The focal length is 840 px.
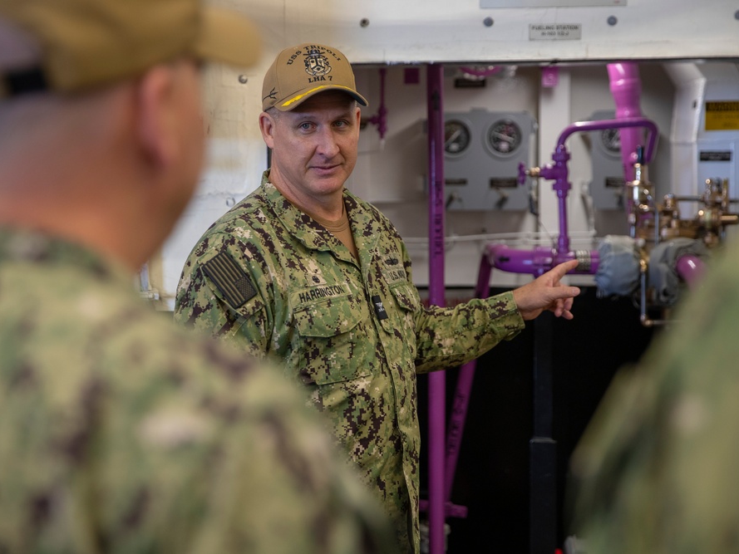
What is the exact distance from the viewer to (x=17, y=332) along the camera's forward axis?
0.49m

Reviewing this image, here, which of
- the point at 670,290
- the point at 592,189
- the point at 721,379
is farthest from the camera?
the point at 592,189

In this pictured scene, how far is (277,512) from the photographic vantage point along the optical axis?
47 cm

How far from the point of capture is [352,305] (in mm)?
1681

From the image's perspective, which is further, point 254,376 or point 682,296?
point 682,296

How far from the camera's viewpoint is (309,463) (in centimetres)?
49

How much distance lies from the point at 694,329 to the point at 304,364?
118 centimetres

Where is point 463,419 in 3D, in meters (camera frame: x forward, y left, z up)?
(2.88, -0.32, -0.49)

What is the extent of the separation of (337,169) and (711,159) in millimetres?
1939

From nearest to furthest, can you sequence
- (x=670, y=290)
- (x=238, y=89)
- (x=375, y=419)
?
(x=375, y=419) → (x=238, y=89) → (x=670, y=290)

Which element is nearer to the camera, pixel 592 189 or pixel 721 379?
pixel 721 379

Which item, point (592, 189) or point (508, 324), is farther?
point (592, 189)

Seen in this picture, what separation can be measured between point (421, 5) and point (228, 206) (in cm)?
65

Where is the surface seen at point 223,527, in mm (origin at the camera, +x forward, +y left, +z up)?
(460, 80, -138)

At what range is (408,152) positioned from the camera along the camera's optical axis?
11.8 feet

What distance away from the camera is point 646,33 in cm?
187

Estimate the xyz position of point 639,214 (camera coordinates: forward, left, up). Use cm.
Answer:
(254, -82, 19)

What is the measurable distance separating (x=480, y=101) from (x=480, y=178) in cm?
34

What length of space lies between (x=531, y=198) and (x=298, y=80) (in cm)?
181

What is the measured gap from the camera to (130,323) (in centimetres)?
51

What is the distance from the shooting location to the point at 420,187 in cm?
357

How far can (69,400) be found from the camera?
0.47 meters

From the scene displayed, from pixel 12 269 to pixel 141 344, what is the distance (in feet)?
0.31
